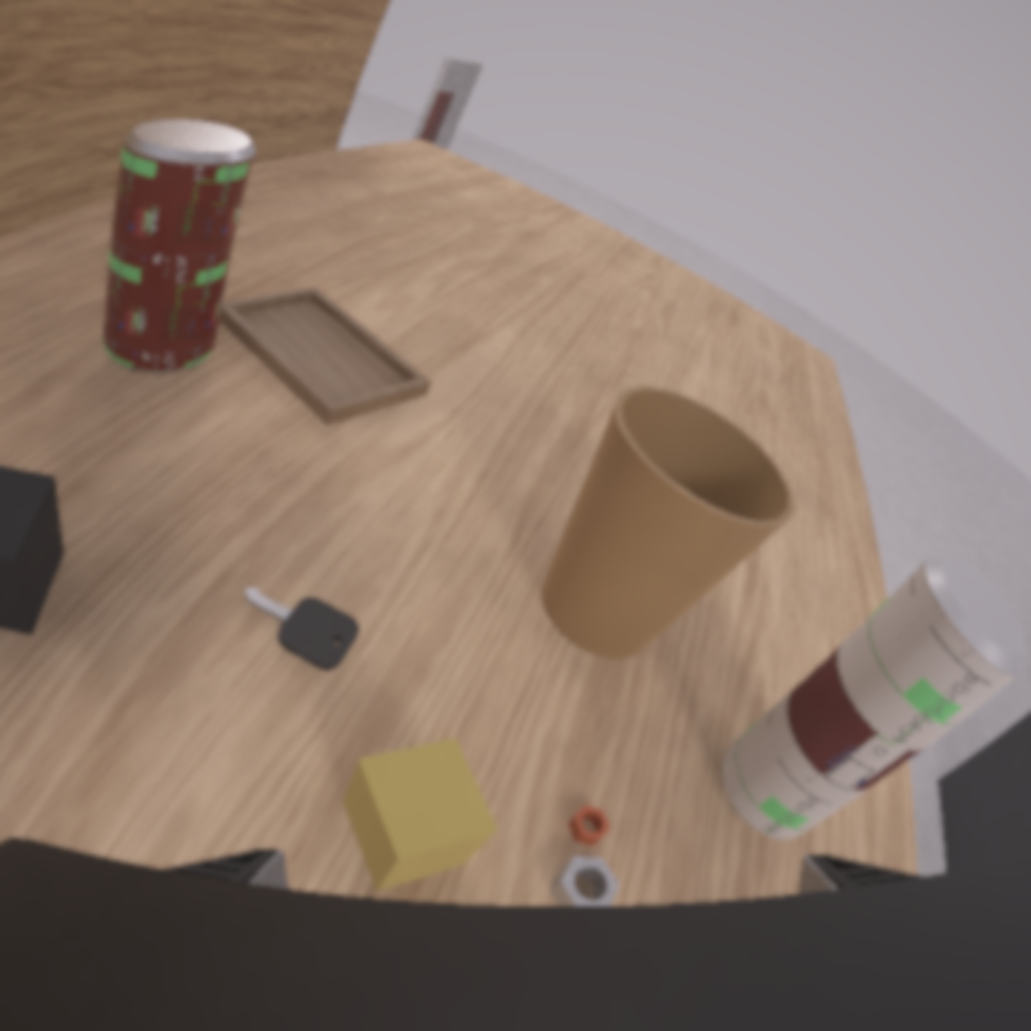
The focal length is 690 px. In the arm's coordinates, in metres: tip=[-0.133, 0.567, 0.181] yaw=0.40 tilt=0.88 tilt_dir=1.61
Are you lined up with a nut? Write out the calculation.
Nut: pixel (589, 875)
Going straight down, the gripper lands at: (407, 991)
Offset right in the picture ≈ 0.061 m
Offset up in the picture ≈ 0.048 m
Picture right, in the arm's axes = (cos(yaw), sin(yaw)) = (cos(0.40), sin(0.40)) = (0.921, 0.389)
Picture up, in the arm's axes = (-sin(yaw), cos(yaw)) = (-0.389, 0.921)
Move = offset right * picture right + offset up * picture up = 0.061 * (0.921, 0.389) + 0.048 * (-0.389, 0.921) = (0.038, 0.068) m
Goal = tip + move = (-0.133, 0.567) + (0.038, 0.068) = (-0.095, 0.635) m
Length of the move = sqrt(0.038^2 + 0.068^2) = 0.078 m
Lined up (within 0.02 m)? 0.078 >= 0.02, so no
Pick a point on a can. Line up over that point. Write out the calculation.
Can: pixel (875, 698)
Going straight down, the gripper lands at: (407, 991)
Offset right in the picture ≈ 0.131 m
Offset up in the picture ≈ 0.086 m
Picture right, in the arm's axes = (cos(yaw), sin(yaw)) = (cos(0.40), sin(0.40)) = (0.921, 0.389)
Picture up, in the arm's axes = (-sin(yaw), cos(yaw)) = (-0.389, 0.921)
Move = offset right * picture right + offset up * picture up = 0.131 * (0.921, 0.389) + 0.086 * (-0.389, 0.921) = (0.087, 0.130) m
Goal = tip + move = (-0.133, 0.567) + (0.087, 0.130) = (-0.046, 0.697) m
Length of the move = sqrt(0.087^2 + 0.130^2) = 0.156 m
Lined up before the move (within 0.02 m)? 0.156 >= 0.02, so no
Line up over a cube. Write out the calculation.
Cube: pixel (415, 812)
Going straight down, the gripper lands at: (407, 991)
Offset right in the picture ≈ -0.008 m
Offset up in the picture ≈ 0.047 m
Picture right, in the arm's axes = (cos(yaw), sin(yaw)) = (cos(0.40), sin(0.40)) = (0.921, 0.389)
Picture up, in the arm's axes = (-sin(yaw), cos(yaw)) = (-0.389, 0.921)
Move = offset right * picture right + offset up * picture up = -0.008 * (0.921, 0.389) + 0.047 * (-0.389, 0.921) = (-0.026, 0.040) m
Goal = tip + move = (-0.133, 0.567) + (-0.026, 0.040) = (-0.159, 0.607) m
Length of the move = sqrt((-0.026)^2 + 0.040^2) = 0.048 m
Lined up before the move (within 0.02 m)? 0.048 >= 0.02, so no
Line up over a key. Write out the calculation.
Key: pixel (312, 629)
Going straight down, the gripper lands at: (407, 991)
Offset right in the picture ≈ -0.052 m
Offset up in the picture ≈ 0.124 m
Picture right, in the arm's axes = (cos(yaw), sin(yaw)) = (cos(0.40), sin(0.40)) = (0.921, 0.389)
Picture up, in the arm's axes = (-sin(yaw), cos(yaw)) = (-0.389, 0.921)
Move = offset right * picture right + offset up * picture up = -0.052 * (0.921, 0.389) + 0.124 * (-0.389, 0.921) = (-0.096, 0.094) m
Goal = tip + move = (-0.133, 0.567) + (-0.096, 0.094) = (-0.229, 0.661) m
Length of the move = sqrt((-0.096)^2 + 0.094^2) = 0.134 m
Lined up before the move (within 0.02 m)? 0.134 >= 0.02, so no
